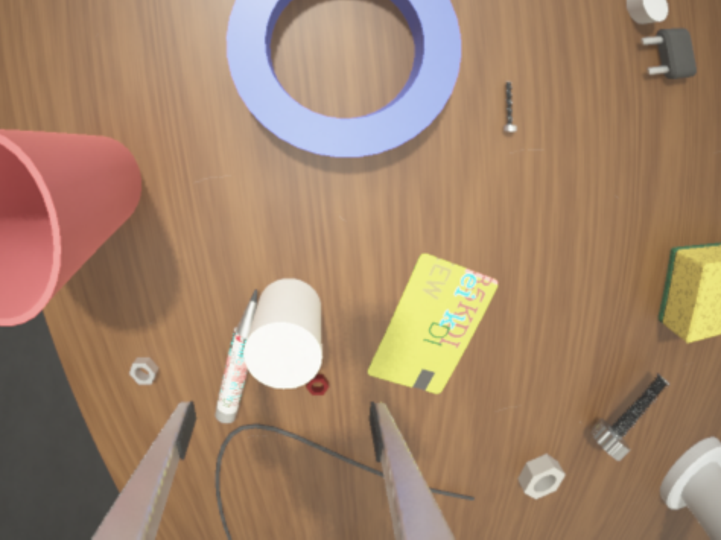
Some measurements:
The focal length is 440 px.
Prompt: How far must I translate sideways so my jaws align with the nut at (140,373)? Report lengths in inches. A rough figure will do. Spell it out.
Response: Left by four inches.

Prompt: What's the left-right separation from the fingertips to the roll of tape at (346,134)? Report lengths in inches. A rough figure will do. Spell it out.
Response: Right by one inch.

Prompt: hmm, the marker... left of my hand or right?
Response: Left.

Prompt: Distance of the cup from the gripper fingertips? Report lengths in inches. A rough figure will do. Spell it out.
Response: Seven inches.

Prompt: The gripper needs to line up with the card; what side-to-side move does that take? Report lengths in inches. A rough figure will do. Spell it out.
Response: Right by three inches.

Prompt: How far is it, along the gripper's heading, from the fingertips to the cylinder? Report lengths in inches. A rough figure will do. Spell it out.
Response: Two inches.

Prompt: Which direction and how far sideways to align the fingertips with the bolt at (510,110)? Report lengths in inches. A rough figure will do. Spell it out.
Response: Right by five inches.

